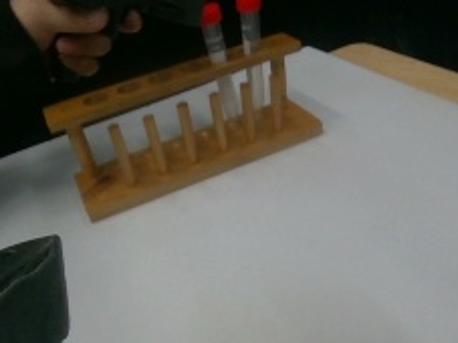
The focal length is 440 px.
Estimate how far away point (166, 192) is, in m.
0.401
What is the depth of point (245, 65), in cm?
40.2
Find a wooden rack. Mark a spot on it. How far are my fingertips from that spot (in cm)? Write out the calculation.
Where the fingertips would meet: at (270, 253), depth ≈ 11.2 cm
Wooden rack: at (146, 172), depth ≈ 40.8 cm
Ahead = object depth - fingertip depth = 40.8 - 11.2 = 29.6 cm
Right of the fingertips ≈ -9.2 cm
Down from the fingertips ≈ -5.7 cm
Straight-line distance = √(ahead² + right² + down²) = √(29.6² + (-9.2)² + (-5.7)²) = 31.5 cm
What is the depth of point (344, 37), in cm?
151.0
